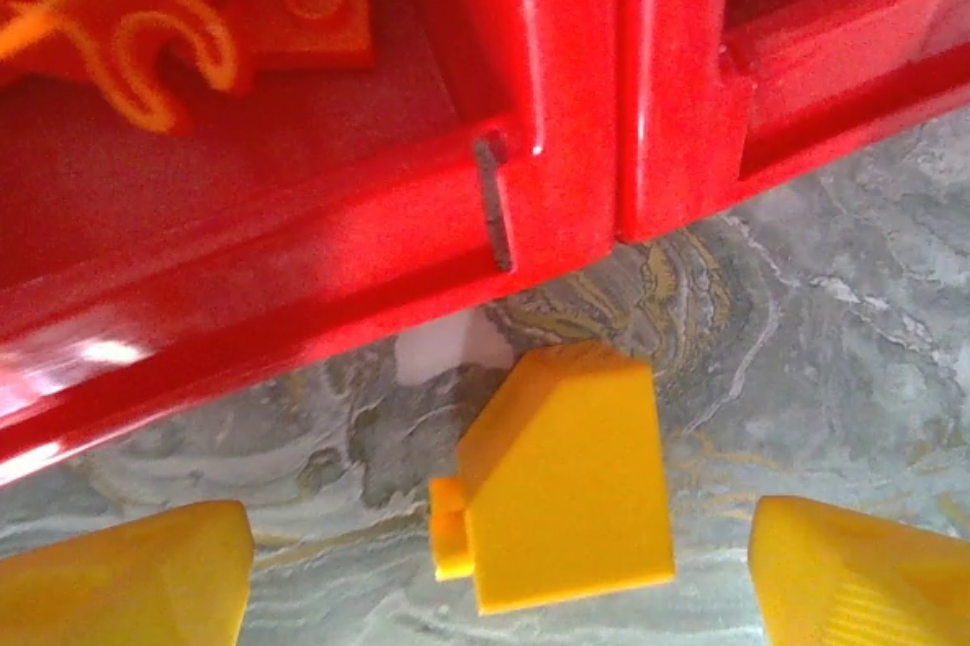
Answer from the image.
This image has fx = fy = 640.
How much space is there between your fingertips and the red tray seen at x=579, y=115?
60 millimetres.
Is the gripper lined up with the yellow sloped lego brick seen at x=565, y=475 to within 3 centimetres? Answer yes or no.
Yes.
